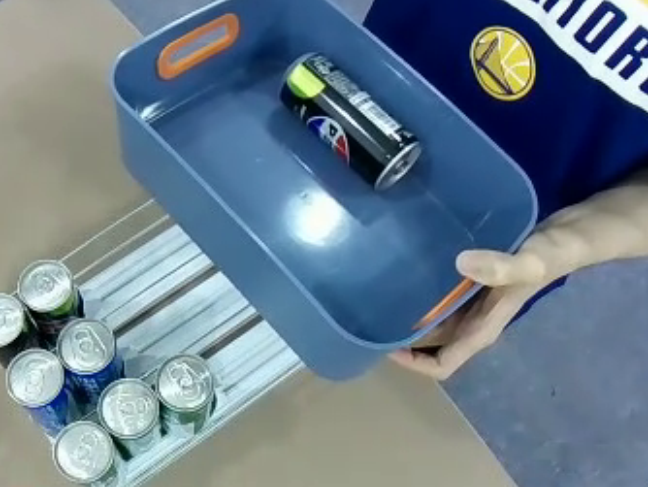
If a cover slid in from the right edge of the image, would the blue can at column 37, row 389 be hidden before or after the black can at column 338, row 111?
after
Does nudging the blue can at column 37, row 389 on its right side, as the camera sees it, move it farther or closer, relative to the black can at column 338, row 111?
farther
